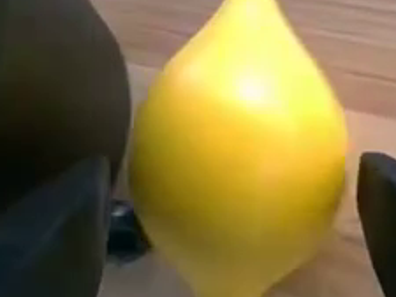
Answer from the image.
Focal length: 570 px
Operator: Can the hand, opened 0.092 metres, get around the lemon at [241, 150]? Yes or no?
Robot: yes
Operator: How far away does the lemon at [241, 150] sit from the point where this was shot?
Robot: 0.097 metres
